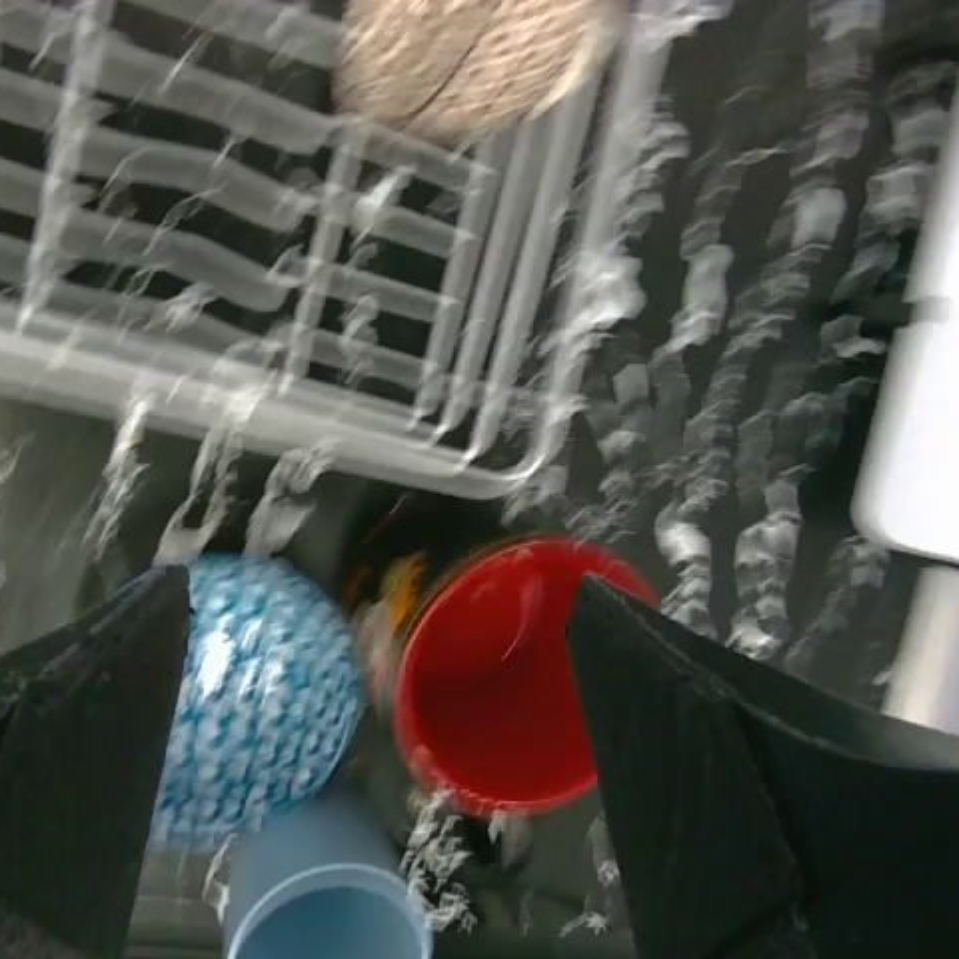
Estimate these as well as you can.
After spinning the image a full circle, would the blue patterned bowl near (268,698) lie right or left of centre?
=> left
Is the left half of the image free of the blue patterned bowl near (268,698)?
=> no
